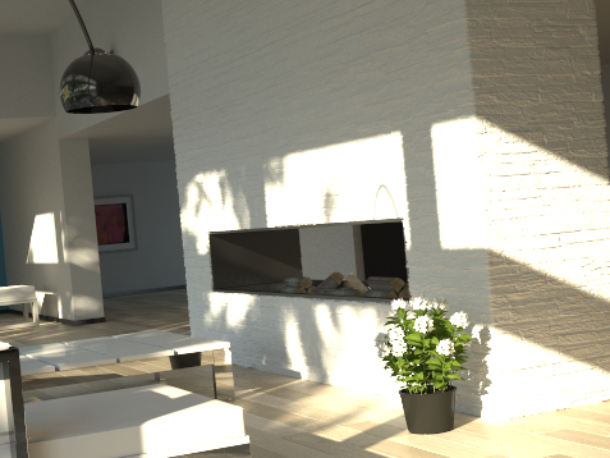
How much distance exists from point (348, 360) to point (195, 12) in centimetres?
282

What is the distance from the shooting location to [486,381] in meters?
4.87

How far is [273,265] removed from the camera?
25.9ft

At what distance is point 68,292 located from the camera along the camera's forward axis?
11.9 metres

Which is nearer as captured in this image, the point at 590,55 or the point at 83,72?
the point at 83,72

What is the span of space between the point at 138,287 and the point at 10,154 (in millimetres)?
3541

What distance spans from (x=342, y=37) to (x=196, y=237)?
100 inches

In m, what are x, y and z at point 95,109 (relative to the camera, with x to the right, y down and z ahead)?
(-0.76, -0.43, 4.10)

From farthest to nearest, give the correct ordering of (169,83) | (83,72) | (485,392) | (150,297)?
1. (150,297)
2. (169,83)
3. (485,392)
4. (83,72)

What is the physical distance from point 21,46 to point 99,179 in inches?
200

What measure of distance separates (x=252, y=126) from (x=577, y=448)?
10.9ft

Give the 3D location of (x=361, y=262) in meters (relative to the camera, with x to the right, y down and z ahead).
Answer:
(0.50, 0.31, 10.22)

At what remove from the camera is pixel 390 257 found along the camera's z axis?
1039 cm

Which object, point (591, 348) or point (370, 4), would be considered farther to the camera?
point (370, 4)

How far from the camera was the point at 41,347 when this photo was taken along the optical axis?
21.6ft

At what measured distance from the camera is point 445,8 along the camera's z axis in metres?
4.90

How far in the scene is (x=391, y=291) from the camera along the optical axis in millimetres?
6047

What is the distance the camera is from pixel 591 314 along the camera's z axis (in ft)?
16.5

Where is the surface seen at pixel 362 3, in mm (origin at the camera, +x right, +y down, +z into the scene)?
(279, -1099, 5530)

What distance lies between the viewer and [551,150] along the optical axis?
495cm

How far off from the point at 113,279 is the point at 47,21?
627 centimetres

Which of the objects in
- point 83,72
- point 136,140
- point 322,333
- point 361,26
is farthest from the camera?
point 136,140

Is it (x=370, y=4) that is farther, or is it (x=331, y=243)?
(x=331, y=243)
